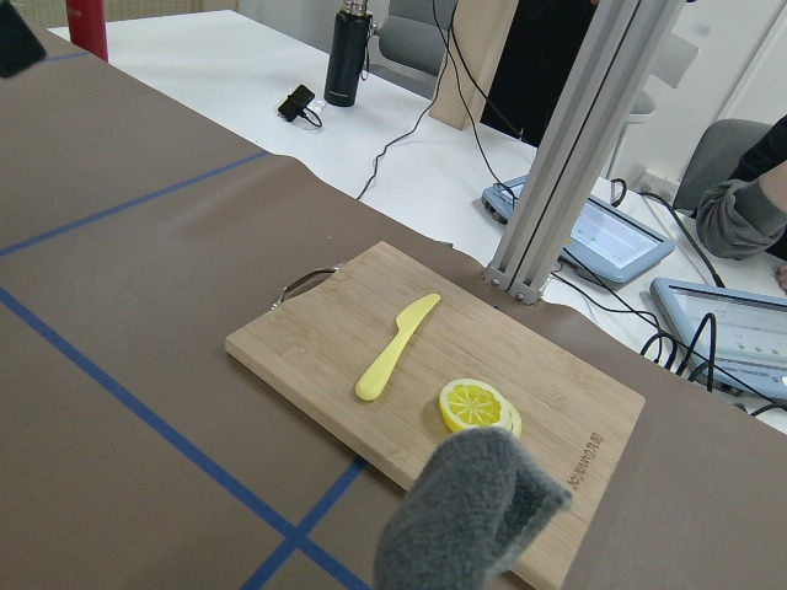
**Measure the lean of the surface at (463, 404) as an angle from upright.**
89°

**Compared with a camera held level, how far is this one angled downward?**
39°

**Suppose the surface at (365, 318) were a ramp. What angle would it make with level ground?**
0°

